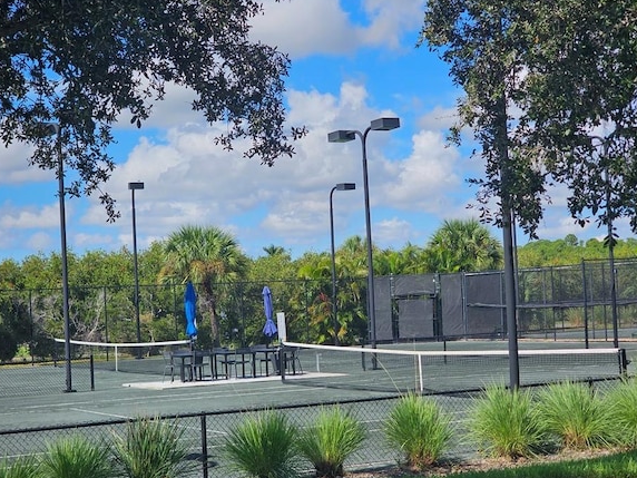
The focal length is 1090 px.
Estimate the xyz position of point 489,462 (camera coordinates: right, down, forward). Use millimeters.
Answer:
(1907, 2497, 12183)

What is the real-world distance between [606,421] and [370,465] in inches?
110

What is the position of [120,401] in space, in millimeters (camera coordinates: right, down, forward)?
(-4241, 3488, 23481)

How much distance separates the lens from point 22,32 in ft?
31.0

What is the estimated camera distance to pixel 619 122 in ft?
34.4

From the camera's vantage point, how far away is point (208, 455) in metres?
13.0

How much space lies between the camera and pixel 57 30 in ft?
29.3

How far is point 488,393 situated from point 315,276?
3523 cm

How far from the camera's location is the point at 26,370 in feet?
128

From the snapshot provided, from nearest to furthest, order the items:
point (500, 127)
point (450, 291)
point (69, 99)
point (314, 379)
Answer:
point (69, 99), point (500, 127), point (314, 379), point (450, 291)

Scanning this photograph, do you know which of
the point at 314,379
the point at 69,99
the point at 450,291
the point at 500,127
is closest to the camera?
the point at 69,99

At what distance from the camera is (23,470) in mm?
10098

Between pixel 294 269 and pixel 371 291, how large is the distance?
92.0ft

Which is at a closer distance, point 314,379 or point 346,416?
point 346,416

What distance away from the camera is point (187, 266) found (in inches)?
1808

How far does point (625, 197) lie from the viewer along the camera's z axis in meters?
10.5

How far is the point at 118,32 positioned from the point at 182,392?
17621mm

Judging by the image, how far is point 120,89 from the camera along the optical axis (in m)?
9.25

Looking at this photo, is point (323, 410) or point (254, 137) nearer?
point (254, 137)

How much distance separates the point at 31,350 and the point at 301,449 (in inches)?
1243

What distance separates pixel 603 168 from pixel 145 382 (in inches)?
800

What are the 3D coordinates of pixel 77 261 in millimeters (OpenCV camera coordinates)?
(-11752, 1086, 53339)

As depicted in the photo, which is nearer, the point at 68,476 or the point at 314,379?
the point at 68,476
